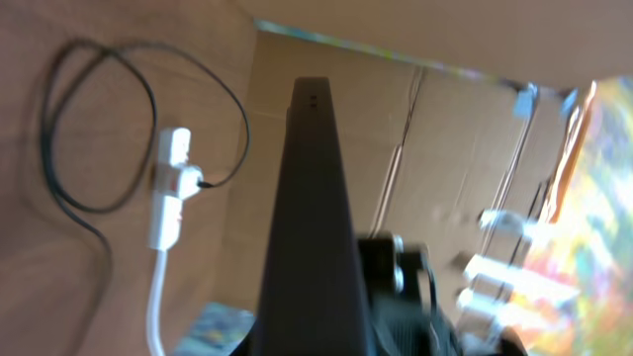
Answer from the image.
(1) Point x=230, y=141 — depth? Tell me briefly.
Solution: Maybe 33 inches.
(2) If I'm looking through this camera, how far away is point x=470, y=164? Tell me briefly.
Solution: Somewhere near 34 inches.
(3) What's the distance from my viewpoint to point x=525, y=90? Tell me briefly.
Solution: 32 inches from the camera.
